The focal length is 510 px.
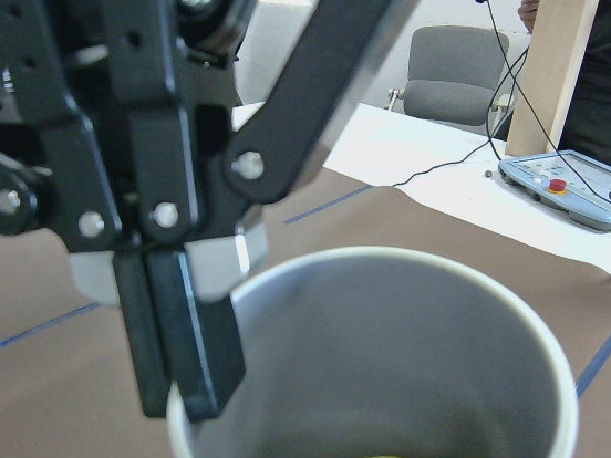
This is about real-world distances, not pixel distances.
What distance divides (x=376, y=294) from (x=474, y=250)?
21.54 inches

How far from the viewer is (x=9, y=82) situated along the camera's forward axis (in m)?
0.113

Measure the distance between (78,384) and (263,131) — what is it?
16.27 inches

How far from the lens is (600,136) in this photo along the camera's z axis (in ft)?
4.494

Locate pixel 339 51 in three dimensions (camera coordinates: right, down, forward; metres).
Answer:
(0.006, -0.031, 0.091)

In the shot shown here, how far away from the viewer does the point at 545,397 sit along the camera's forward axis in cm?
11.1

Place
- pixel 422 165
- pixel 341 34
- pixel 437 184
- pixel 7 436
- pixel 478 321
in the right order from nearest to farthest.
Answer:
pixel 341 34 < pixel 478 321 < pixel 7 436 < pixel 437 184 < pixel 422 165

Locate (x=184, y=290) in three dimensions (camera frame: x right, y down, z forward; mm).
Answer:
(-25, 13, 105)

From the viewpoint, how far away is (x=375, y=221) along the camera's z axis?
72.1 centimetres

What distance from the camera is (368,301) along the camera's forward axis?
15.1cm

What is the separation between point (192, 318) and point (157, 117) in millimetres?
41

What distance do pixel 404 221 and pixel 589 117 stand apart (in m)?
0.947

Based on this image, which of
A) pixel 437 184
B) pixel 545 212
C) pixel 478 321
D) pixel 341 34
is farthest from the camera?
pixel 437 184

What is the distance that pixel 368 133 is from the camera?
1395 mm

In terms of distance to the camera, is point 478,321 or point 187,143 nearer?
point 187,143

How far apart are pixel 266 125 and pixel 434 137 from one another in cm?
134.8

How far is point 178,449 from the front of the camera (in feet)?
0.333

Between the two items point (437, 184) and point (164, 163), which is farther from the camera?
point (437, 184)

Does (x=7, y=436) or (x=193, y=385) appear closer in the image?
(x=193, y=385)

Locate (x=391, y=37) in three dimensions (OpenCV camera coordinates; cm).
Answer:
(1.6, -3.5, 9.5)

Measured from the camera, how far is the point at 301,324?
5.88 inches

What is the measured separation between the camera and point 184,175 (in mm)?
99

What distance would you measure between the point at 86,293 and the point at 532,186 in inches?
41.16
